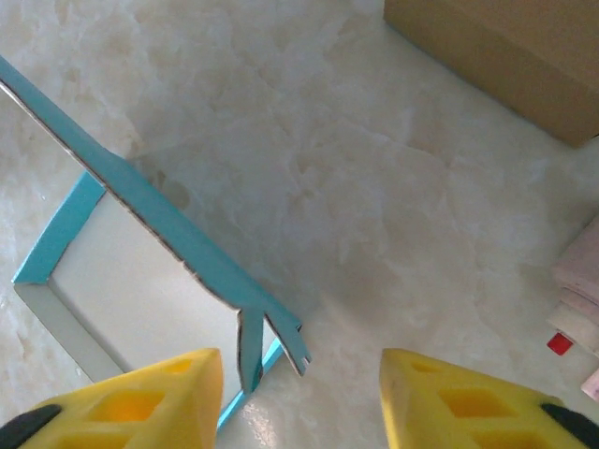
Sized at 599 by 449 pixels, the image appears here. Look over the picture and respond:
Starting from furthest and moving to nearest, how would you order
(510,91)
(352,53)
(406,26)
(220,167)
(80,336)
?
(80,336), (220,167), (352,53), (406,26), (510,91)

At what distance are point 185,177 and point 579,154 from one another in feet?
0.874

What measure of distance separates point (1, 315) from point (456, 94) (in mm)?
417

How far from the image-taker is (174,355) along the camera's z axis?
28.4 centimetres

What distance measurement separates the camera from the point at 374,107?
0.828 ft

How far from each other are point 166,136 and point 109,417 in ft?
0.860

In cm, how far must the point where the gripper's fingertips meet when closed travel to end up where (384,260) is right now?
16.3

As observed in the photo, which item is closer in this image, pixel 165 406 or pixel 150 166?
pixel 165 406

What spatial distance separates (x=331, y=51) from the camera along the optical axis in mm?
262

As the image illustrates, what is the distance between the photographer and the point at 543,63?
0.598 ft

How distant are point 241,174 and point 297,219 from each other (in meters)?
0.055

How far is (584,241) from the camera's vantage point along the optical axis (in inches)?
7.46

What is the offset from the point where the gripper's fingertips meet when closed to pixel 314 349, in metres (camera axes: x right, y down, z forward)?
(0.009, 0.049, 0.162)

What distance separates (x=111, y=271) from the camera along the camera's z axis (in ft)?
0.987

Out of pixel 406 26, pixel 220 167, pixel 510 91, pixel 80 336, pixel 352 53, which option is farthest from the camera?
pixel 80 336

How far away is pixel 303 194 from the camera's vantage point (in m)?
0.262

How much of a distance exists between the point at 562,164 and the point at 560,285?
7.6cm

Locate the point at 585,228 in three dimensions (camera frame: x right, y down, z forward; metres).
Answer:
(0.157, 0.000, 0.201)

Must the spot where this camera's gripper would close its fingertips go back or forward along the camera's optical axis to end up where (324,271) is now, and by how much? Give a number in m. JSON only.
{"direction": "forward", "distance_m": 0.163}

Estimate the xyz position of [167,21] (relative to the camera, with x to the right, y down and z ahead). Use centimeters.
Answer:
(-10.9, -17.0, 29.9)

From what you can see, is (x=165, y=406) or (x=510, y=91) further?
(x=510, y=91)

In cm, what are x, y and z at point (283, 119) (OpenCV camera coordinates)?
(-1.2, -8.0, 26.9)

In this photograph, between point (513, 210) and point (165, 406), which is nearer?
point (165, 406)

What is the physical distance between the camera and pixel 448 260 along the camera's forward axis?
0.772 feet

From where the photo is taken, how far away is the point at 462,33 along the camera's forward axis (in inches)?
8.02

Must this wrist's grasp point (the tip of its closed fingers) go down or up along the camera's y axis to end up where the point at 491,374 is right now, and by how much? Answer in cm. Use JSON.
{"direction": "down", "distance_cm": 5.5}

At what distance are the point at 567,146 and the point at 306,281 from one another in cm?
18.4
